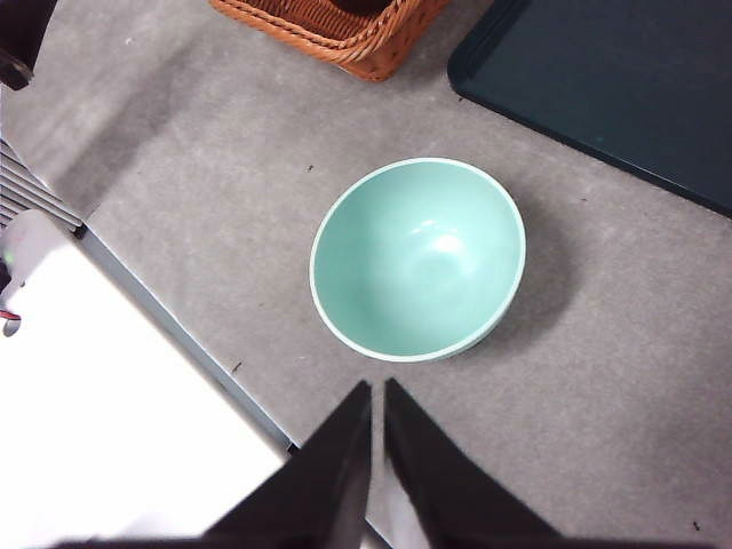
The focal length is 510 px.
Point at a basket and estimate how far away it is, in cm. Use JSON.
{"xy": [370, 46], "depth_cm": 34.0}
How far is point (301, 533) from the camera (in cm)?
6.7
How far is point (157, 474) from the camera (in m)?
0.339
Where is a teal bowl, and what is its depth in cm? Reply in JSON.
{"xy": [418, 256], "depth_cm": 33.6}
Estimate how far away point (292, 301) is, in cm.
35.6
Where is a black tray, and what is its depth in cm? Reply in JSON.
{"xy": [621, 79], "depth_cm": 33.3}
